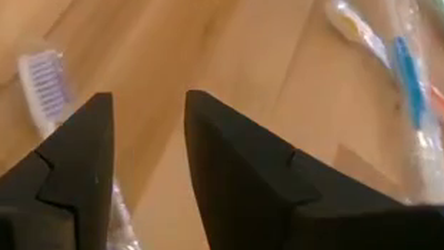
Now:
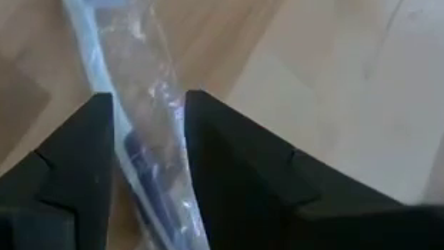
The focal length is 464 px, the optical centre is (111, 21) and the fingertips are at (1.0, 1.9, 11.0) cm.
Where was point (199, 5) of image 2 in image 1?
[126, 113]
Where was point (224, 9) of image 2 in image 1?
[145, 113]
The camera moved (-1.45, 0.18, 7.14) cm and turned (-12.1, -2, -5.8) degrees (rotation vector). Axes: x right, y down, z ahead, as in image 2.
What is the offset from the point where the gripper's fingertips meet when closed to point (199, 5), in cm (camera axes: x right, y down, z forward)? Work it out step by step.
Same point in image 1: (126, 113)
Lens distortion: small
Without the rotation = (126, 113) rotated by (12.1, 2, 5.8) degrees = (138, 16)
Parallax in x = 138 − 199 = -61 px
Pixels from centre = 138 − 111 = 27 px
Depth = (focal length × move right − pixels from centre × move ahead) ÷ parallax = (464 × (-1.45) − 27 × 7.14) ÷ (-61) = (-672.8 − 192.78) ÷ (-61) = -865.58 ÷ (-61) = 14.2 cm
Right of the camera = (x − centre x) × depth ÷ focal length = (199 − 111) × 14.2 ÷ 464 = 2.7 cm
Down from the camera = (y − centre y) × depth ÷ focal length = (5 − 21) × 14.2 ÷ 464 = -0.5 cm
From the fingertips = (right, down, depth) − fingertips = (2.7, -0.5, 14.2) − (1.0, 1.9, 11.0) = (1.7, -2.4, 3.2) cm
If I closed now, would that point be between the fingertips? no
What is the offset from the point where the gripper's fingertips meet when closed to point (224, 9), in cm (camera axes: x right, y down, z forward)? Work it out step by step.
Same point in image 1: (145, 113)
Lens distortion: small
Without the rotation = (145, 113) rotated by (12.1, 2, 5.8) degrees = (156, 18)
Parallax in x = 156 − 224 = -68 px
Pixels from centre = 156 − 111 = 45 px
Depth = (focal length × move right − pixels from centre × move ahead) ÷ parallax = (464 × (-1.45) − 45 × 7.14) ÷ (-68) = (-672.8 − 321.3) ÷ (-68) = -994.1 ÷ (-68) = 14.6 cm
Right of the camera = (x − centre x) × depth ÷ focal length = (224 − 111) × 14.6 ÷ 464 = 3.6 cm
Down from the camera = (y − centre y) × depth ÷ focal length = (9 − 21) × 14.6 ÷ 464 = -0.4 cm
From the fingertips = (right, down, depth) − fingertips = (3.6, -0.4, 14.6) − (1.0, 1.9, 11.0) = (2.6, -2.3, 3.6) cm
If I closed now, would that point be between the fingertips? no
